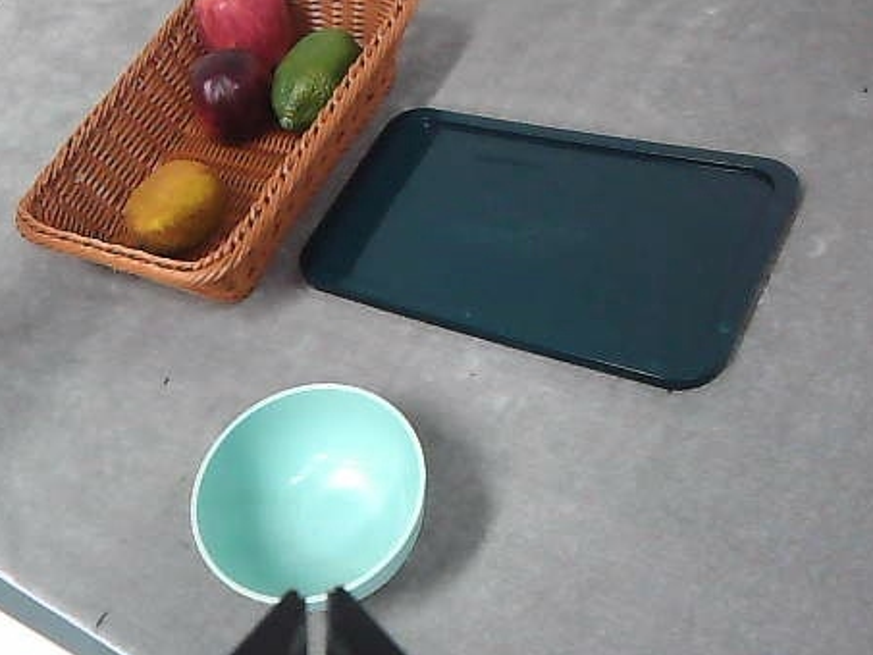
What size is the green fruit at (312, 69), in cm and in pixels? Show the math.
Physical size ≈ 7.4 cm
Edge pixels: (278, 116), (342, 29)
Apparent size = √((342 − 278)² + (116 − 29)²) = 108 px
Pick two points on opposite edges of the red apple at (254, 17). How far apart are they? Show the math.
Physical size ≈ 6.6 cm
Edge pixels: (203, 43), (284, 3)
Apparent size = √((284 − 203)² + (43 − 3)²) = 90 px
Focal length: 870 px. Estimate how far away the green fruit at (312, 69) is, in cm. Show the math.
Depth = focal length × physical size / apparent size = 870 × 7.4 / 108 = 59.6 cm
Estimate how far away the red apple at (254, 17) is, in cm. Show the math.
Depth = focal length × physical size / apparent size = 870 × 6.6 / 90 = 63.8 cm
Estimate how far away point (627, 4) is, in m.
0.617
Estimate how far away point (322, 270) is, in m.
0.566
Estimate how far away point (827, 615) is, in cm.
37.7
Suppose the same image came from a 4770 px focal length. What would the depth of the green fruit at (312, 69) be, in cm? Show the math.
Depth = focal length × physical size / apparent size = 4770 × 7.4 / 108 = 326.8 cm
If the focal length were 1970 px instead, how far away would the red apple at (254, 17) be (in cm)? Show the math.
Depth = focal length × physical size / apparent size = 1970 × 6.6 / 90 = 144.5 cm
